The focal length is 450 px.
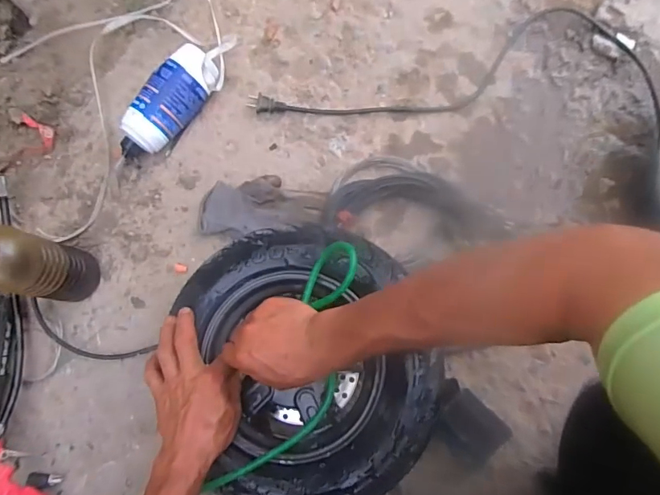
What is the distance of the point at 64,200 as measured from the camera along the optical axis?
65.8 centimetres

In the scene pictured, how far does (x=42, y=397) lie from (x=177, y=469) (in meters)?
0.316

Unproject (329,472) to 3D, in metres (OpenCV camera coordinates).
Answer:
(-0.002, 0.248, 0.477)

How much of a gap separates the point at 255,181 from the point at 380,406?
1.147 ft

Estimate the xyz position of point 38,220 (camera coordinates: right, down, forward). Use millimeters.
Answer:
(-441, -39, 653)

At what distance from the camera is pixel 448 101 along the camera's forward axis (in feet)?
2.322

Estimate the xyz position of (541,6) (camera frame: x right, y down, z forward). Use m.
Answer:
(0.326, -0.373, 0.760)

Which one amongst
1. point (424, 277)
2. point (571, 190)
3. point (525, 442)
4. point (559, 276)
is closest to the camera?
point (559, 276)

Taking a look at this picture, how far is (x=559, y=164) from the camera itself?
2.252 feet

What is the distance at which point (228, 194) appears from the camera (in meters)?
0.652

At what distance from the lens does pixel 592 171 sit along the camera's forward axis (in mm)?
693

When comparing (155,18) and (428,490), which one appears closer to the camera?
(428,490)

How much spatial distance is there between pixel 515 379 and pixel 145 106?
629 millimetres

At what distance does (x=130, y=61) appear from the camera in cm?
70.2

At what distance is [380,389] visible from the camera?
49.7cm

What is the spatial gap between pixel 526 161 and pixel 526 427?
0.369 meters

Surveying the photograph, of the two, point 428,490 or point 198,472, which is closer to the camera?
point 198,472

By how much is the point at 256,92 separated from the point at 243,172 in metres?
0.129

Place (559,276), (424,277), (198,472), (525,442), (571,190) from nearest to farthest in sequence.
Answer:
(559,276) → (424,277) → (198,472) → (525,442) → (571,190)

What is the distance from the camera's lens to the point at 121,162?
64.8 centimetres

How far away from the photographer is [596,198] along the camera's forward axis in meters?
0.688

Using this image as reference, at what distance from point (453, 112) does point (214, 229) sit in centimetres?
39.6

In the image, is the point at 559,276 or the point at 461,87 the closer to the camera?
the point at 559,276
